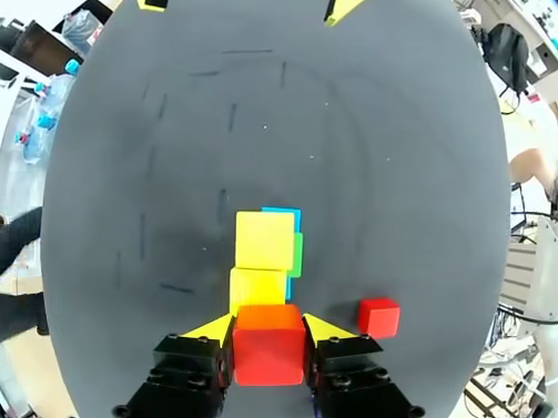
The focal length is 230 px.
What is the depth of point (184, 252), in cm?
21.6
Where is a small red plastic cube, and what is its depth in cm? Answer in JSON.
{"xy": [379, 313], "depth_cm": 17.7}
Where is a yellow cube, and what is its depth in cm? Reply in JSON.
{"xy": [263, 234], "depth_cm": 12.4}
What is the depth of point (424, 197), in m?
0.202
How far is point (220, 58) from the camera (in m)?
0.212
